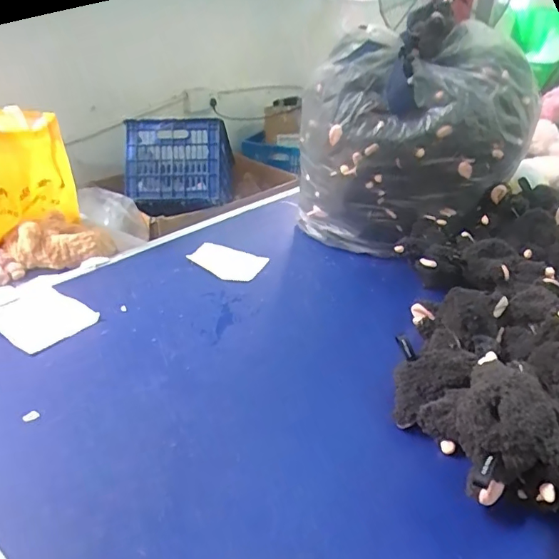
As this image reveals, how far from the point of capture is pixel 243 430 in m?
0.465

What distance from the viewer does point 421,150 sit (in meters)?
0.723

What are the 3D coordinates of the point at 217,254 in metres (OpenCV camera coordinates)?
(-0.101, -0.041, 0.788)

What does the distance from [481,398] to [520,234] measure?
0.465m

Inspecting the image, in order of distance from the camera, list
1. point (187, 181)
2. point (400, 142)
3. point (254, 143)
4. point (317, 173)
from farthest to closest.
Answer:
point (254, 143) > point (187, 181) > point (317, 173) > point (400, 142)

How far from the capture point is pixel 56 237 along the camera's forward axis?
0.734 meters

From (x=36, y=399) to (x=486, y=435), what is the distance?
1.409 ft

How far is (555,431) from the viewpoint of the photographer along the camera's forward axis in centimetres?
36.4

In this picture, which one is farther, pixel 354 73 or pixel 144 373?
pixel 354 73

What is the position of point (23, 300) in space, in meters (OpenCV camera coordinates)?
(-0.350, 0.029, 0.659)

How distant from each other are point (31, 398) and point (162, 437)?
0.492ft

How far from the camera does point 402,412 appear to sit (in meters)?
0.487

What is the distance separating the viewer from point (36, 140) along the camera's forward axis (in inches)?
26.23

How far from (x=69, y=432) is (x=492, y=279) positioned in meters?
0.566

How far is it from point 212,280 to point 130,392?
250mm

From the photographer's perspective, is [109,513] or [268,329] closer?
[109,513]

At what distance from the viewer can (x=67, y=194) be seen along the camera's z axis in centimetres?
82.4

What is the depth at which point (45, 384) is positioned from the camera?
517 mm

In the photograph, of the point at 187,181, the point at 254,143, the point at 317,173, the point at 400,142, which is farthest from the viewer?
the point at 254,143

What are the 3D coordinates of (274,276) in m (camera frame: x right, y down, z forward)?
(-0.007, -0.005, 0.755)

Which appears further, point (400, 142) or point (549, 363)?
point (400, 142)

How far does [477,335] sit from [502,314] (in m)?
0.060

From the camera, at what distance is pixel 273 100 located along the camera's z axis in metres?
2.361
